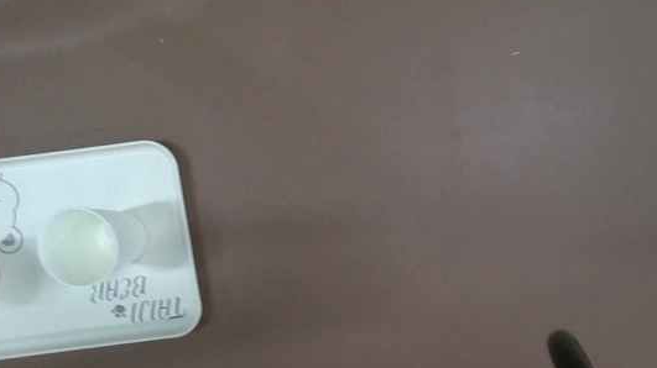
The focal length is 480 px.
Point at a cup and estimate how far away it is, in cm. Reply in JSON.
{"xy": [85, 243], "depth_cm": 49.7}
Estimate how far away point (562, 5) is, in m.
0.513
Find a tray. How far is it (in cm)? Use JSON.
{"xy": [36, 314], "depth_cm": 54.4}
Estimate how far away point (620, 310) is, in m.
0.548
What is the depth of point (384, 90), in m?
0.522
